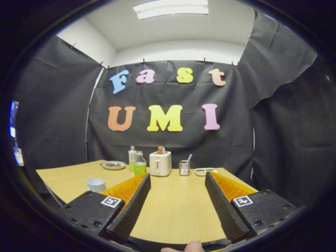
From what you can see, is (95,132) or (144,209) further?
(95,132)

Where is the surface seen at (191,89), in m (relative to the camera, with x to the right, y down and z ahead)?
(0.234, -0.434, 1.078)

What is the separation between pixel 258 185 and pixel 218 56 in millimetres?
1814

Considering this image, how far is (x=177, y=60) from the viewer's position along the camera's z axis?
117.3cm

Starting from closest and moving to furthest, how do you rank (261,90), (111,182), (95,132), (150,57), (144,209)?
(144,209) < (111,182) < (261,90) < (95,132) < (150,57)

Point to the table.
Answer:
(175,213)

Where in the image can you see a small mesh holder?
(184, 167)

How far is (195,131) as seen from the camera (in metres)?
0.969

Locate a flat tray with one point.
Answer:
[205,171]

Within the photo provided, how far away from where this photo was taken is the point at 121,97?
113.4cm

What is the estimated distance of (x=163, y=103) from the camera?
1074 millimetres

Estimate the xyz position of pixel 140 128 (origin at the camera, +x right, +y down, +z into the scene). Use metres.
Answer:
(-0.265, 0.027, 1.037)

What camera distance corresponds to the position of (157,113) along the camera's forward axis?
1.059 metres

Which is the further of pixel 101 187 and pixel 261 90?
pixel 261 90

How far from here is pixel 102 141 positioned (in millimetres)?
1014

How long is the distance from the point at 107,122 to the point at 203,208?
118.0 centimetres

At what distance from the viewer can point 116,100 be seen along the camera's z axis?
112.8 centimetres

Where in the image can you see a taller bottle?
(132, 156)

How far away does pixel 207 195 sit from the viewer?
0.358 metres

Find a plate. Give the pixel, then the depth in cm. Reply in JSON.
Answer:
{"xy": [113, 164], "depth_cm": 78.3}

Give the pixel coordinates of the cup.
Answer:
(96, 184)

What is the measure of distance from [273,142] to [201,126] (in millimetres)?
654

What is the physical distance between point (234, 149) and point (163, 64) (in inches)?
52.82
